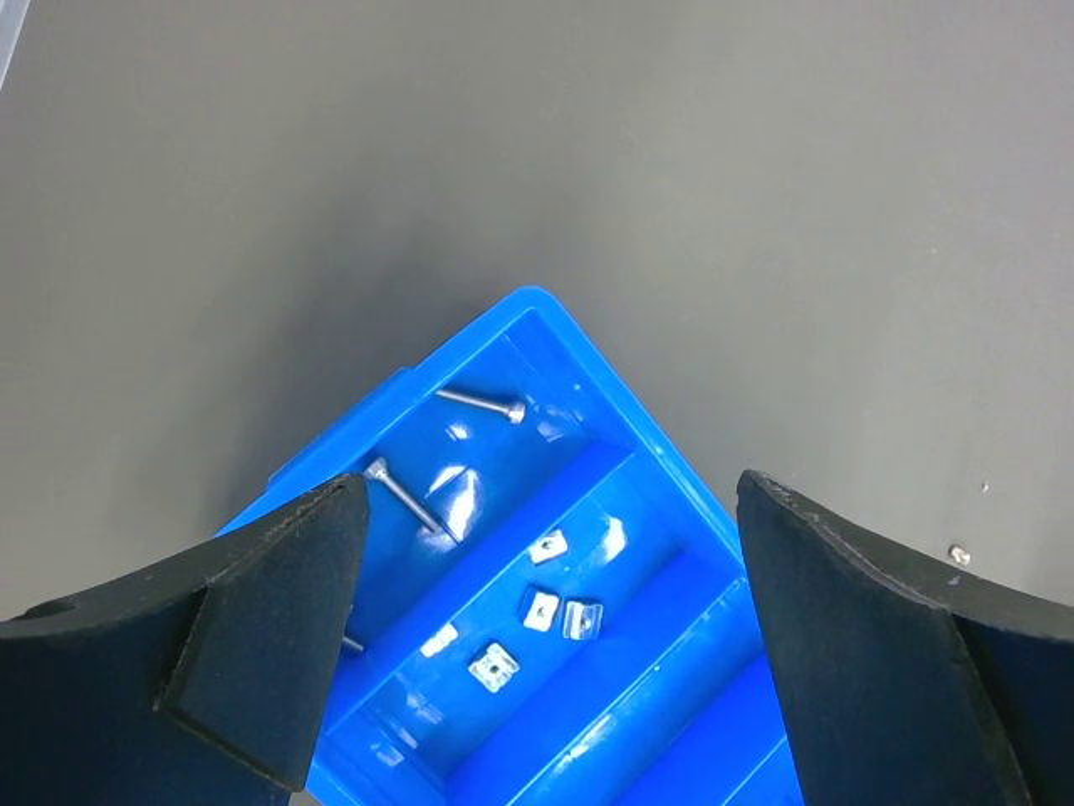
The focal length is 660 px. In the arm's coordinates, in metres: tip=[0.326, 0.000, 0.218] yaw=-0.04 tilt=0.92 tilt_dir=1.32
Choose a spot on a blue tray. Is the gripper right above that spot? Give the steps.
Blue tray: pixel (655, 712)
Where the gripper would land: (456, 449)
Error right in the image ≈ 0.112 m
Error up in the image ≈ -0.151 m
Image right, in the arm's axes = (cos(yaw), sin(yaw)) = (cos(-0.04), sin(-0.04)) = (0.999, -0.040)
Image up, in the arm's axes = (-sin(yaw), cos(yaw)) = (0.040, 0.999)
Move = error right × image right + error up × image up = 0.112 × (0.999, -0.040) + (-0.151) × (0.040, 0.999) = (0.106, -0.155) m
New position = tip + move = (0.326, 0.000) + (0.106, -0.155) = (0.432, -0.155) m
Distance to move = √(0.106² + (-0.155)²) = 0.188 m
Lined up (within 0.02 m)? 0.188 ≥ 0.02, so no
